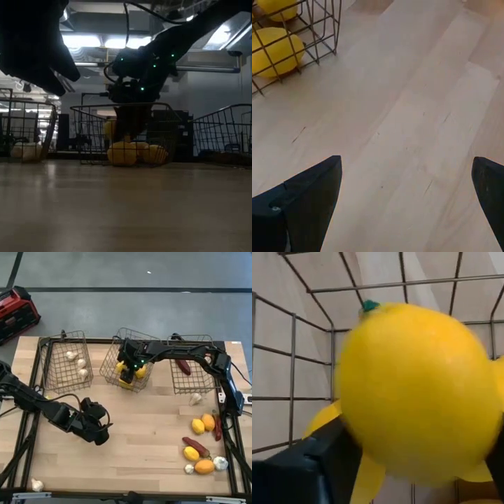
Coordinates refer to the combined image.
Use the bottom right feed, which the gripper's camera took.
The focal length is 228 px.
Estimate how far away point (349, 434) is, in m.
0.082
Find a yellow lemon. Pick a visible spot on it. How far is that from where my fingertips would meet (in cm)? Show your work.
Where the fingertips would meet: at (418, 416), depth ≈ 10.9 cm
Yellow lemon: at (418, 392), depth ≈ 7.0 cm
Forward = object depth − fingertip depth = 7.0 − 10.9 = -3.9 cm
Right of the fingertips ≈ -0.4 cm
Down from the fingertips ≈ -1.4 cm
Total distance = √(forward² + right² + down²) = √((-3.9)² + (-0.4)² + (-1.4)²) = 4.2 cm
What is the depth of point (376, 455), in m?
0.082
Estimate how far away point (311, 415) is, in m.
0.163
